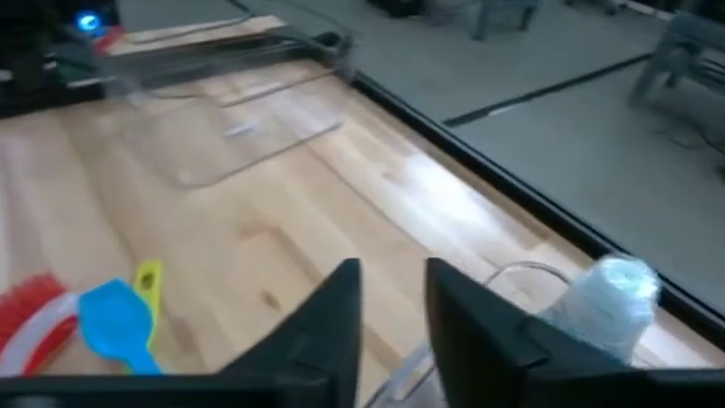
closer one (the surface at (x=337, y=148), the surface at (x=613, y=97)): The surface at (x=337, y=148)
the surface at (x=227, y=140) observed depth: 49 centimetres
the surface at (x=200, y=312) depth (from camera): 33 centimetres
which farther the surface at (x=520, y=141) or the surface at (x=77, y=311): The surface at (x=520, y=141)
